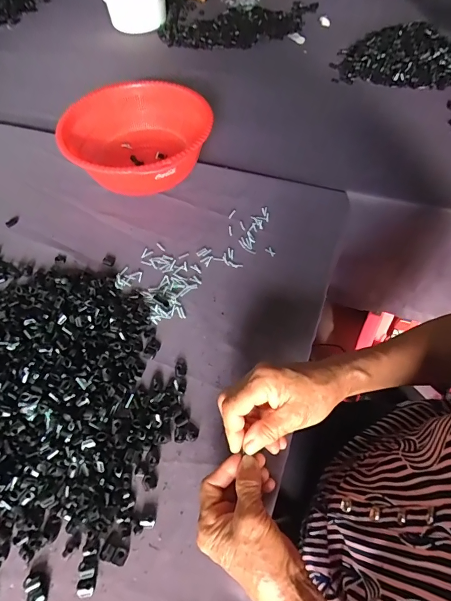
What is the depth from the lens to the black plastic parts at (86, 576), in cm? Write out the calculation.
Opposite edges: (89, 547), (85, 598)
True size across the view ≈ 4.5 cm
Size in the image = √((89 − 85)² + (598 − 547)²) = 51 px
Focal length ≈ 380 px
Depth = focal length × true size ÷ size in the image = 380 × 4.5 ÷ 51 = 33.5 cm
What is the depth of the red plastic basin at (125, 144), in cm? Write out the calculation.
Opposite edges: (55, 130), (212, 130)
True size across the view ≈ 25.4 cm
Size in the image = 212 − 55 = 157 px
Depth = focal length × true size ÷ size in the image = 380 × 25.4 ÷ 157 = 61.5 cm
